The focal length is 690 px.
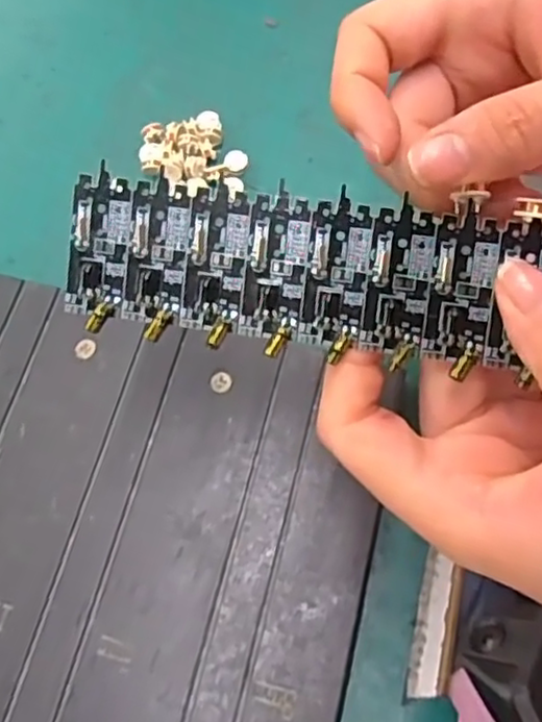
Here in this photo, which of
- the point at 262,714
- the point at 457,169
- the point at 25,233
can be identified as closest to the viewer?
the point at 457,169

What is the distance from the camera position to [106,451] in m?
0.25

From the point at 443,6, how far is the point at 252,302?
3.55 inches

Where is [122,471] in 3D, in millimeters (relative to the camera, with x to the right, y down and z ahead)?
(-51, 36, 251)

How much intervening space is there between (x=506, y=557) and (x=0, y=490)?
16.9 centimetres

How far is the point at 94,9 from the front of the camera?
0.32 metres

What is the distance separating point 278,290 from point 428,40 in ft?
0.25

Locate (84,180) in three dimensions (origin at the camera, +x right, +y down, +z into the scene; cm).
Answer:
(-4.9, -4.8, 17.8)

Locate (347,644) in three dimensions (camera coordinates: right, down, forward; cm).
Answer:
(2.4, 8.4, 22.9)

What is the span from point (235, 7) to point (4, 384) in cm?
20.3

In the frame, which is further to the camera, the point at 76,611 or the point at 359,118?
the point at 76,611

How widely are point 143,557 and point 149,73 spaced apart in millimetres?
210

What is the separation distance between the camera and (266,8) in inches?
12.26

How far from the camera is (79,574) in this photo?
243 mm

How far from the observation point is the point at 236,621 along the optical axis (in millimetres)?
234

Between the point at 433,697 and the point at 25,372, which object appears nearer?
the point at 433,697

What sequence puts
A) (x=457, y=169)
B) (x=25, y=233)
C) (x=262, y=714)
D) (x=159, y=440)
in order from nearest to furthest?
(x=457, y=169) → (x=262, y=714) → (x=159, y=440) → (x=25, y=233)

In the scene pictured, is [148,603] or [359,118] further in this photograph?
[148,603]

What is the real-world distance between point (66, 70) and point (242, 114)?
9.0cm

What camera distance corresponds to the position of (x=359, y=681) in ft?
0.78

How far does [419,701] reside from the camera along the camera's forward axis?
0.24m

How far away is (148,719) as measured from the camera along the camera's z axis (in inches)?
9.06

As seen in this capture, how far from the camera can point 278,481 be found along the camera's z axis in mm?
243
